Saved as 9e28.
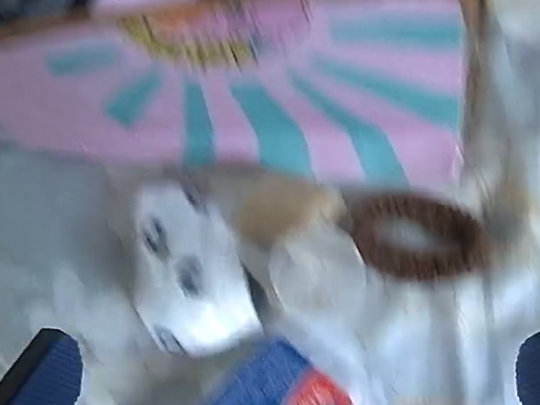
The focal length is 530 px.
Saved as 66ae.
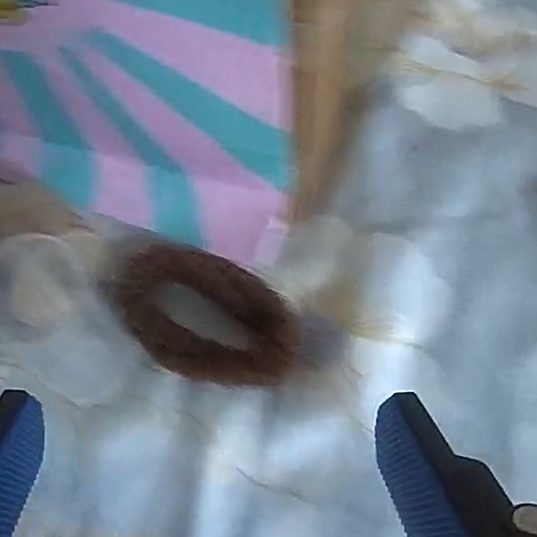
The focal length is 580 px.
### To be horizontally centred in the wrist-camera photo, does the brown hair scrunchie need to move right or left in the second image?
right

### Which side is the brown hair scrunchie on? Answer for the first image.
right

